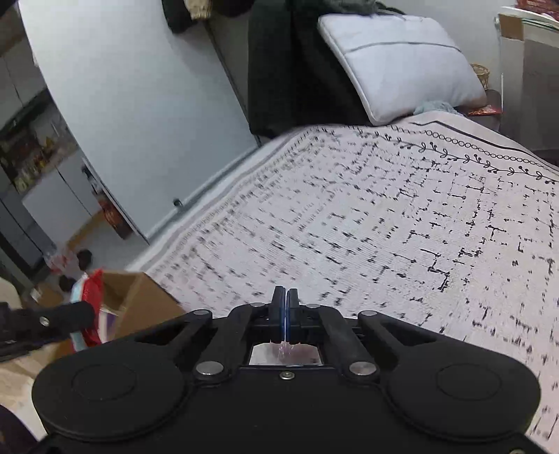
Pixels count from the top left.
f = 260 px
which is deeper point (487, 334) or point (464, 56) -> point (464, 56)
How much is the distance from point (86, 217) to point (464, 56)? -> approx. 109.5 inches
which one is more distant point (86, 217) or point (194, 68) -> point (86, 217)
